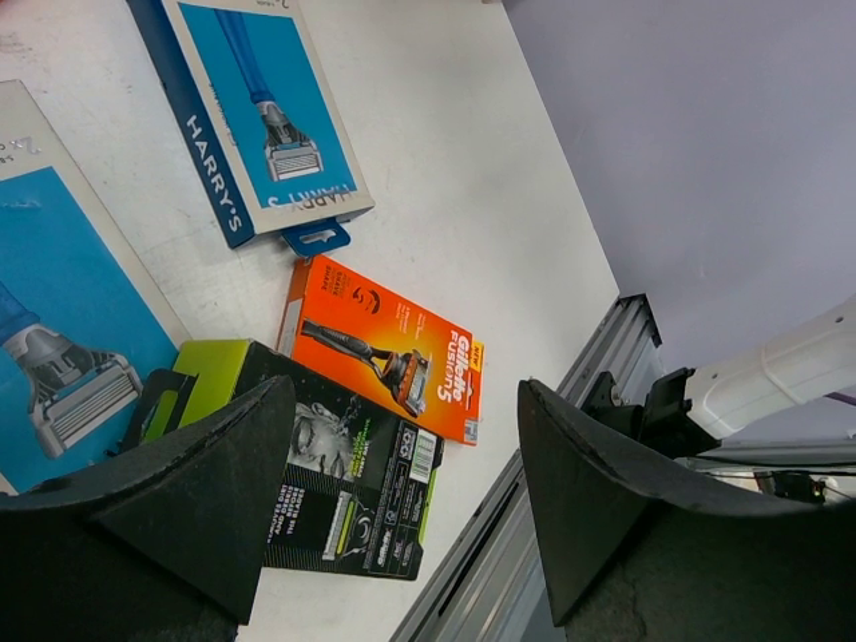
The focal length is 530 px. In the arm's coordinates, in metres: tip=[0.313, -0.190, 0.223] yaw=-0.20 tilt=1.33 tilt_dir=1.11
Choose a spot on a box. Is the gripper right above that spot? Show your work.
Box: pixel (349, 328)
Spot straight below the gripper: (147, 441)
Error right in the image ≈ 0.114 m
Error up in the image ≈ 0.089 m
Image right, in the arm's axes = (cos(yaw), sin(yaw)) = (cos(-0.20), sin(-0.20)) = (0.980, -0.199)
Image up, in the arm's axes = (-sin(yaw), cos(yaw)) = (0.199, 0.980)
Move = error right × image right + error up × image up = 0.114 × (0.980, -0.199) + 0.089 × (0.199, 0.980) = (0.129, 0.065) m
New position = tip + move = (0.313, -0.190) + (0.129, 0.065) = (0.442, -0.125) m
Length of the move = √(0.129² + 0.065²) = 0.144 m
Lined up (within 0.02 m)? 0.144 ≥ 0.02, so no
